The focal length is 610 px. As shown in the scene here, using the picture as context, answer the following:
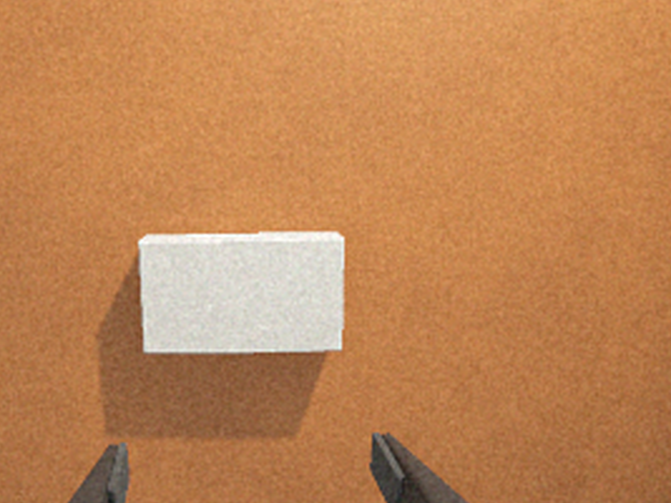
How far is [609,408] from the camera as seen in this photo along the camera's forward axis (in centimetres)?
43.2

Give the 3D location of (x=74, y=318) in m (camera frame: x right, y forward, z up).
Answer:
(-0.165, 0.359, -0.043)

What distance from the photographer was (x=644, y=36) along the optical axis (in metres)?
0.391

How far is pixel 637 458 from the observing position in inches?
17.56

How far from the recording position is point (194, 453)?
38.6 cm

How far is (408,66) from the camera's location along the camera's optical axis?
367 millimetres

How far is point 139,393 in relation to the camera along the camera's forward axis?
37.3 cm

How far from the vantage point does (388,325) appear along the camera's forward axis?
0.391m

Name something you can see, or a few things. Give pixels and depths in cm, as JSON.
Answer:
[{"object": "box", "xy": [242, 292], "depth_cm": 34.2}]

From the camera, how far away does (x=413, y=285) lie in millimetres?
390
